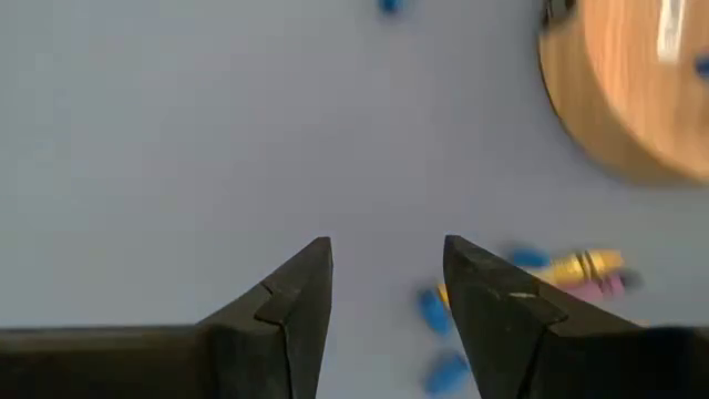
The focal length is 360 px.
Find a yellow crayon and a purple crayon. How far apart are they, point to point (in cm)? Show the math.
Yellow crayon: pixel (584, 266), depth ~ 17.2 cm
Purple crayon: pixel (606, 288), depth ~ 17.4 cm
Difference in the image plane ~ 1.6 cm
Depth difference = 17.4 - 17.2 = 0.2 cm
Total distance = sqrt(difference in the image plane**2 + depth difference**2) = sqrt(1.6**2 + 0.2**2) = 1.6 cm
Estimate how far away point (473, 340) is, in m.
0.087
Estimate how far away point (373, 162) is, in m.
0.172
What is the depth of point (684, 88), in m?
0.146
